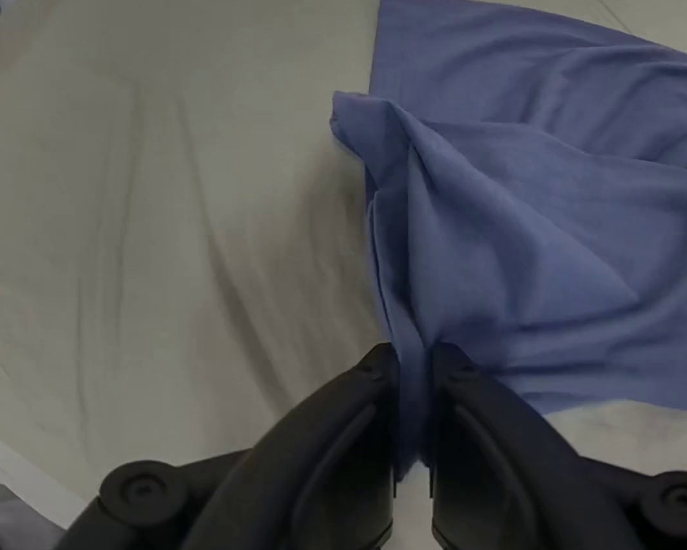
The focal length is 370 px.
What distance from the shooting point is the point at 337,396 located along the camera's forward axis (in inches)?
3.50

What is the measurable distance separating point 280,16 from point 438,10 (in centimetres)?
13.6

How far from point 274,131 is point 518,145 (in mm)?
149

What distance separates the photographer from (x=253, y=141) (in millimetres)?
213

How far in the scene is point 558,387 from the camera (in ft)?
0.489

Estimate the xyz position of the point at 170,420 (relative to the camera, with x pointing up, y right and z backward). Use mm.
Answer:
(-74, -87, -166)

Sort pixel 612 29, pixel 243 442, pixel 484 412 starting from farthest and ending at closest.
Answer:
pixel 612 29 → pixel 243 442 → pixel 484 412

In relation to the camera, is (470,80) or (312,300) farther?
(470,80)

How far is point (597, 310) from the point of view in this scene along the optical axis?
0.504 ft

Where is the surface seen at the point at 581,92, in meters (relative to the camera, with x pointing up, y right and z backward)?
(0.130, 0.172, -0.205)

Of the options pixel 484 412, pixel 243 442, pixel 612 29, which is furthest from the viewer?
pixel 612 29

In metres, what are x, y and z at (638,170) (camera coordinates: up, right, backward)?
(0.058, 0.183, -0.171)

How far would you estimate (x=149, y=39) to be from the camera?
0.260 metres

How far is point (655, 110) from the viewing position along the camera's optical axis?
0.192 meters

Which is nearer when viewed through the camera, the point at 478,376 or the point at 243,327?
the point at 478,376

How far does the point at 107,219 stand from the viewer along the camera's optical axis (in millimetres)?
205

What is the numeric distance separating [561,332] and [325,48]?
0.795 ft

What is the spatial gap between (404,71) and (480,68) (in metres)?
0.057

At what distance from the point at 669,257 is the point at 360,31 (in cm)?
27.1

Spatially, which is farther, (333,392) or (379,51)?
(379,51)

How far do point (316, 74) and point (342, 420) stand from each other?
8.85 inches

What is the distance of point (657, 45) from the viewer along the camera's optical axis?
0.212 m

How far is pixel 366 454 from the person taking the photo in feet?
0.270
